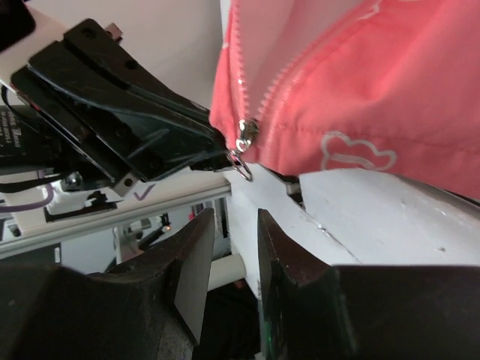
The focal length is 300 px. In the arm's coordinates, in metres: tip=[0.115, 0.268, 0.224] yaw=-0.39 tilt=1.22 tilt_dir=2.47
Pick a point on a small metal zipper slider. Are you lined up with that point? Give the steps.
Small metal zipper slider: at (252, 127)
Where the gripper would land if lowered straight down: right of the image
Offset right in the image ~ 0.013 m (measured parallel to the ground, though from here the point appears left of the landing spot)
Offset up in the image ~ 0.054 m
Image right, in the arm's axes = (cos(yaw), sin(yaw)) = (cos(-0.39), sin(-0.39)) = (0.925, -0.380)
Image up, in the arm's axes = (-sin(yaw), cos(yaw)) = (0.380, 0.925)
Move = offset right * image right + offset up * image up = 0.013 * (0.925, -0.380) + 0.054 * (0.380, 0.925) = (0.033, 0.045) m
New position = tip + move = (0.115, 0.268) + (0.033, 0.045) = (0.148, 0.313) m
Distance to move = sqrt(0.033**2 + 0.045**2) = 0.056 m
Lined up (within 0.02 m)? 0.056 >= 0.02, so no
